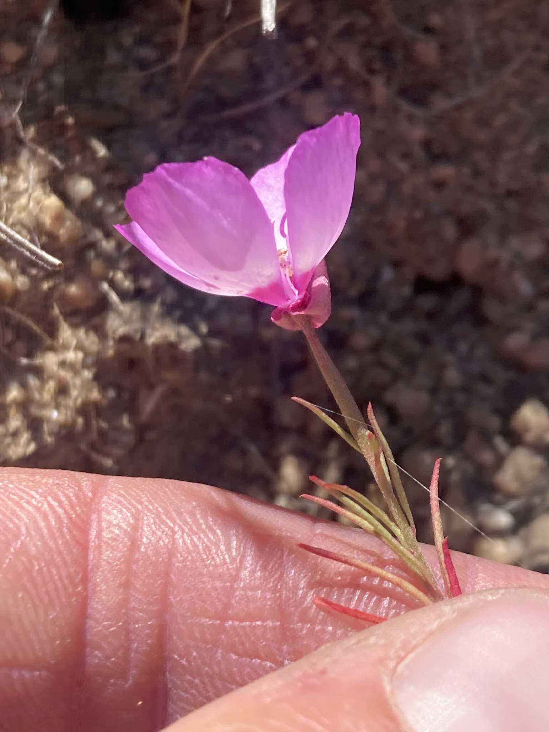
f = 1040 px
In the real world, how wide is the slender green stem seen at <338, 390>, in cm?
approximately 0.1 cm
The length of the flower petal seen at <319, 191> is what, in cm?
approximately 1.1 cm
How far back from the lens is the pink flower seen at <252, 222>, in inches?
approximately 2.6 in
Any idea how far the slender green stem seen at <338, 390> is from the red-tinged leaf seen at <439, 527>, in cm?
approximately 1.2 cm
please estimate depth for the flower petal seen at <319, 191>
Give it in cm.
approximately 6.6 cm
